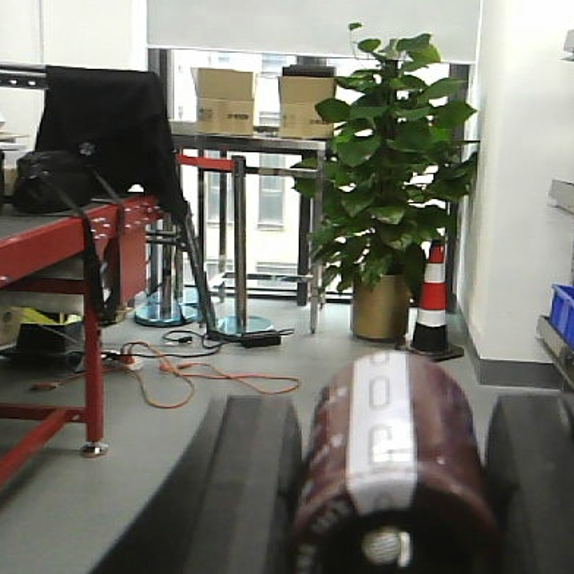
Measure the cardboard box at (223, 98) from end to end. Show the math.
Physical size: about 27.4 cm
Endpoints: (221, 134), (225, 68)
Size in the image = sqrt((225 - 221)^2 + (134 - 68)^2) = 66 px
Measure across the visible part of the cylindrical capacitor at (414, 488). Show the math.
Physical size: about 2.3 cm
Endpoints: (302, 488), (482, 488)
Size in the image = 482 - 302 = 180 px
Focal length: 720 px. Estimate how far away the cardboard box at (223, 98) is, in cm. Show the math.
Distance from the camera = focal length * physical size / size in the image = 720 * 27.4 / 66 = 298.9 cm
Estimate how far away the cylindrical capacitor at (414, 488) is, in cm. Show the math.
Distance from the camera = focal length * physical size / size in the image = 720 * 2.3 / 180 = 9.2 cm
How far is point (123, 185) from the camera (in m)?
2.479
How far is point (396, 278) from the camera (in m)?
3.139
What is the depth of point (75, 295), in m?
2.168
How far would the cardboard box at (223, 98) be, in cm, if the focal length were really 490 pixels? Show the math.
Distance from the camera = focal length * physical size / size in the image = 490 * 27.4 / 66 = 203.4 cm
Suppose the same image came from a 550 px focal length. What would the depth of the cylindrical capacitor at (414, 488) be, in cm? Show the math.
Distance from the camera = focal length * physical size / size in the image = 550 * 2.3 / 180 = 7.0 cm
